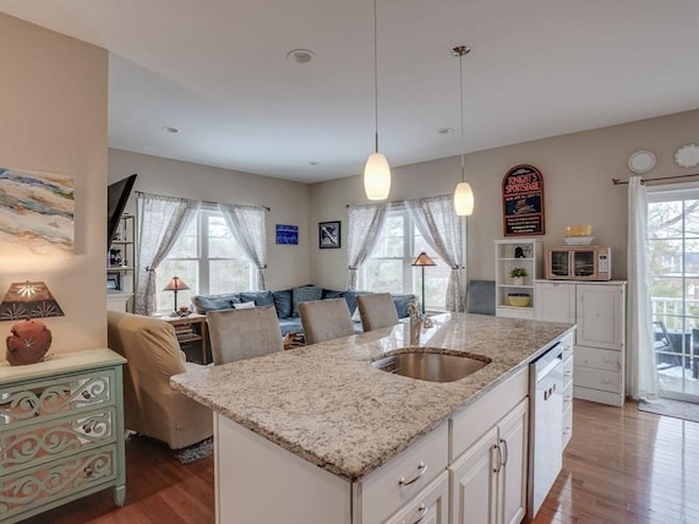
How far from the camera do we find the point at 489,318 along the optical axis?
10.1 feet

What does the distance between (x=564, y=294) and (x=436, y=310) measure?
1751 millimetres

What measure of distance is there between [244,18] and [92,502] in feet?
9.66

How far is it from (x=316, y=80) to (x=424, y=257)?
2.70 meters

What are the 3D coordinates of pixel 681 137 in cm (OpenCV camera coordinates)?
(308, -116, 371)

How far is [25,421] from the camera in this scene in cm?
189

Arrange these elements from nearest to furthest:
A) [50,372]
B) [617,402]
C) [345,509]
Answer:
1. [345,509]
2. [50,372]
3. [617,402]

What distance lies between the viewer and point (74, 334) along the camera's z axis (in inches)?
92.7

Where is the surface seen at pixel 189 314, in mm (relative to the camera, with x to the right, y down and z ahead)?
(-2032, 658, 4858)

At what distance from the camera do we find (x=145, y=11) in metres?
2.07

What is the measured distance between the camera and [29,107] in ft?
7.22

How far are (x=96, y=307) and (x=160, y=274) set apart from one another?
270cm

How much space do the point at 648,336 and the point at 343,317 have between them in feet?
10.5

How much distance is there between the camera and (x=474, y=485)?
1482 mm

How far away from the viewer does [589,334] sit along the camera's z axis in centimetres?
392

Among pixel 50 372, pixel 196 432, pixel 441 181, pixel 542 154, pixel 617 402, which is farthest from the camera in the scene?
pixel 441 181

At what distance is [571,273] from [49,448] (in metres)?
4.45

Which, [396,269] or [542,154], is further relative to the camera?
[396,269]

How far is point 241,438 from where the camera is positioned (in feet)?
4.25

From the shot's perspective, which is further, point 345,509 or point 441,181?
point 441,181

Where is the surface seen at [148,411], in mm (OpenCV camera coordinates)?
(-1447, 1080, 2756)

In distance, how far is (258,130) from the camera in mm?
3977

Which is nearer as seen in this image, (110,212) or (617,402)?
(110,212)
